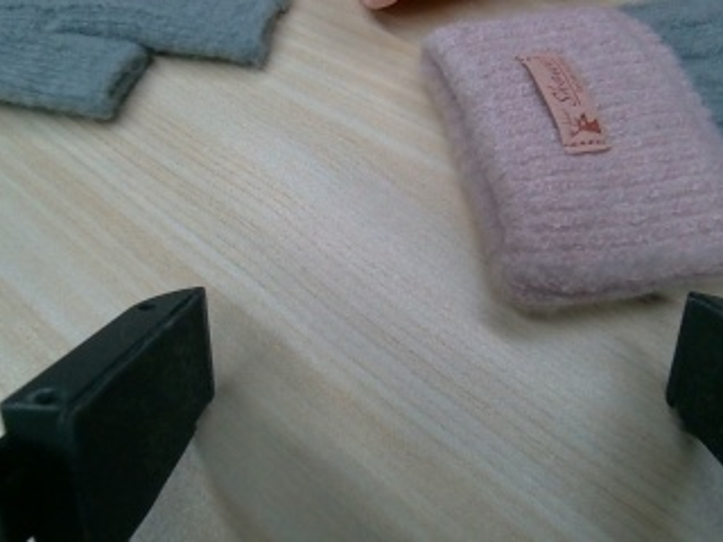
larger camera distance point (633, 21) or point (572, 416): point (633, 21)
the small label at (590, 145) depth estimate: 9.7 cm
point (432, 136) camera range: 13.0 cm
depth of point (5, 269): 11.9 cm
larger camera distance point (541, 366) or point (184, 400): point (541, 366)
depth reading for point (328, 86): 14.0 cm
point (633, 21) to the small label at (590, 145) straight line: 4.7 cm
